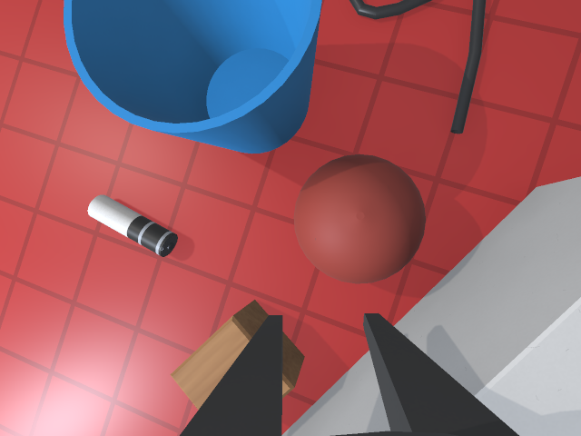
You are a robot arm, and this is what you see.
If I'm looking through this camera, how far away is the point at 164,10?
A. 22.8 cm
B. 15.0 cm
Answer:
B
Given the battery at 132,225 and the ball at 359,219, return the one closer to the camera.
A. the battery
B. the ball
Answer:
B
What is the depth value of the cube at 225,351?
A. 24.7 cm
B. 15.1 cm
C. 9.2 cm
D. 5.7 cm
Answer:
B
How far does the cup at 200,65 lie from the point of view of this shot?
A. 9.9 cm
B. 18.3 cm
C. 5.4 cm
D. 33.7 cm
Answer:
B
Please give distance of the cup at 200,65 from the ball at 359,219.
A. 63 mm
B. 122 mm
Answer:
B
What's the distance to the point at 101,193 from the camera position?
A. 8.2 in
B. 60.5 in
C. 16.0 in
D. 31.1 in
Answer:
A
